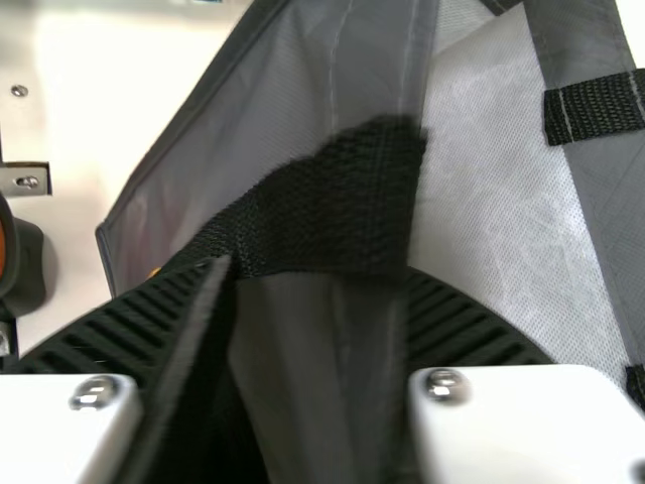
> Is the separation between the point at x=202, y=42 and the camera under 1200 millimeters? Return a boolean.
true
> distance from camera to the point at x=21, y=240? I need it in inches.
about 14.1 inches
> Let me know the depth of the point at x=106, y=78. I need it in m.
about 0.459 meters
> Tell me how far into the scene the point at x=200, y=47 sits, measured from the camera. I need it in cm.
about 51.6 centimeters
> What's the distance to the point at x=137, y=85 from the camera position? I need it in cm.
about 47.0 centimeters
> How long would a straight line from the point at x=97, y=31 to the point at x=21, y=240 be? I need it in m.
about 0.274 meters
